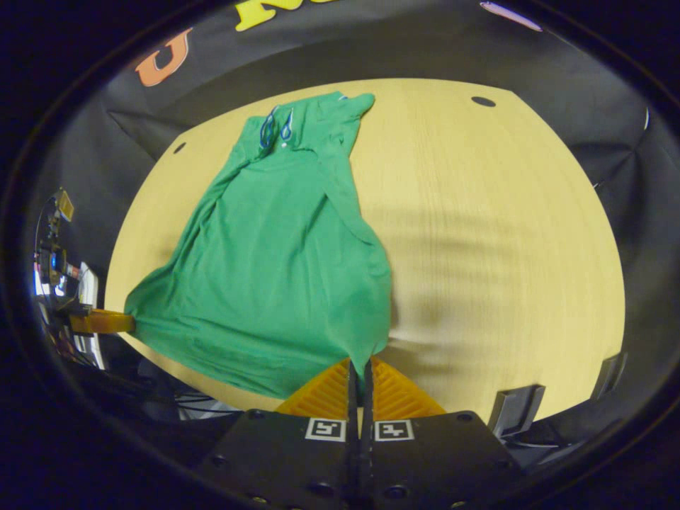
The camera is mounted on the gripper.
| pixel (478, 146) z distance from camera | 25.0 centimetres |
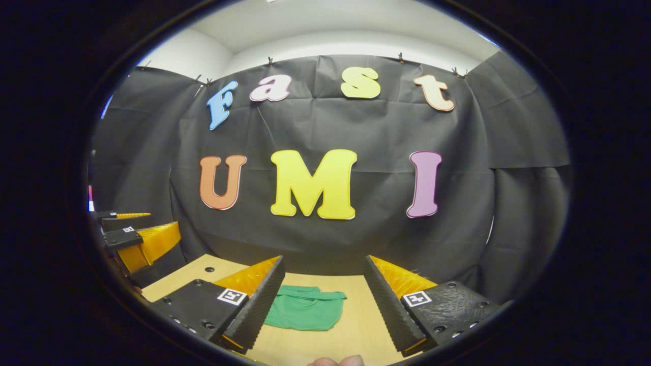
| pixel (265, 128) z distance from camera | 68.2 centimetres |
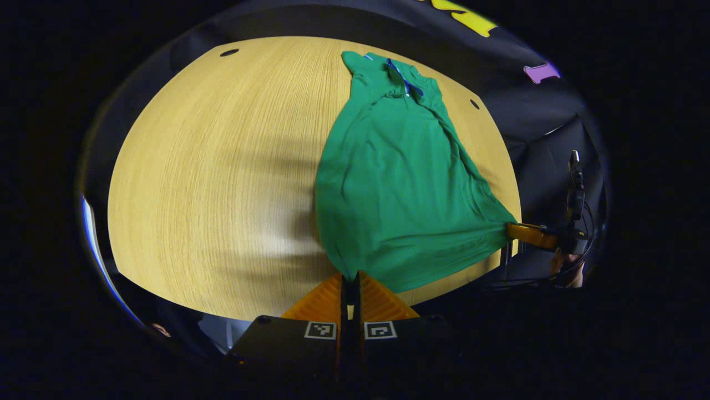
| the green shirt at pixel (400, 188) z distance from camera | 25.3 centimetres |
